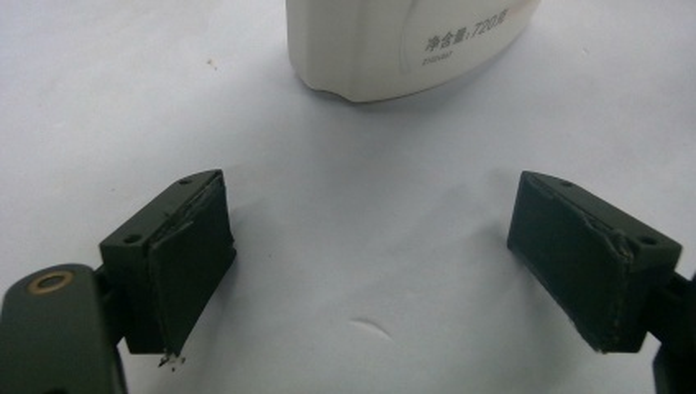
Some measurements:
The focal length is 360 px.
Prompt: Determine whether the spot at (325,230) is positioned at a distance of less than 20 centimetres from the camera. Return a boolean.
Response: true

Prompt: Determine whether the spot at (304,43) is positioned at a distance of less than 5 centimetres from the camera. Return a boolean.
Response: false

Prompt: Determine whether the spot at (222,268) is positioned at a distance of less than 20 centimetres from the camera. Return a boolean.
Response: true

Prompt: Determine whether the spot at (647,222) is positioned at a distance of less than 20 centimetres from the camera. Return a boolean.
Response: true

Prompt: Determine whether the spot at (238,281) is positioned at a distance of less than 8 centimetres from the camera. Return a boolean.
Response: false

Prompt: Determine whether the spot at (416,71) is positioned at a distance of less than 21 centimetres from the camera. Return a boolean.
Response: true

